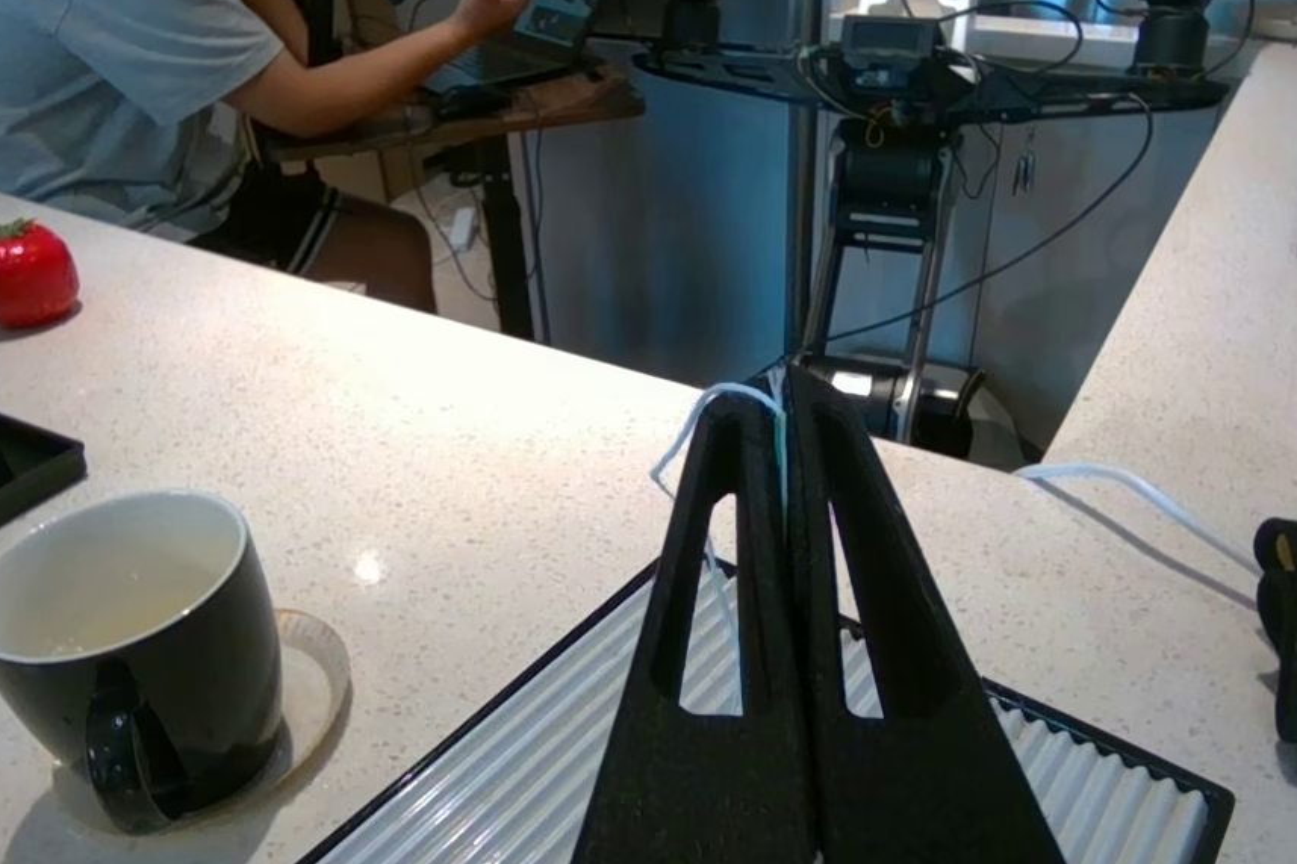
1. What sign is the blue-grey cloth at column 103, row 37's horizontal offset from centre if rightward counts as positive, negative or positive?
negative
2. If I push the black cup from its right side, will it move toward the centre or away from the centre of the photo?
away from the centre
